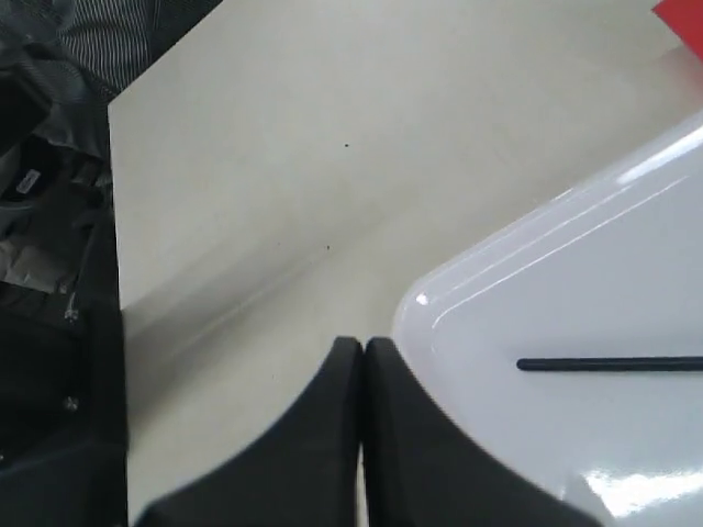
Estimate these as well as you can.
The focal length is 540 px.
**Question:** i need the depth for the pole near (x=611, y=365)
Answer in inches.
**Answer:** Around 8.7 in.

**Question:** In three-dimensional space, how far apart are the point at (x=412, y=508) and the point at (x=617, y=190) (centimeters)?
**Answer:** Around 23.3 cm.

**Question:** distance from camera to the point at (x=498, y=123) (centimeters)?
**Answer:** Around 31.0 cm.

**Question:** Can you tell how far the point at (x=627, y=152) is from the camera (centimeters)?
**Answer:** Around 26.0 cm.

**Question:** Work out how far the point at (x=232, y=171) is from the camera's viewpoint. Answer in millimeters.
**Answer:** Around 431 mm.

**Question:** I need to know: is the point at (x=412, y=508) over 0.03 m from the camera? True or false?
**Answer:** True.

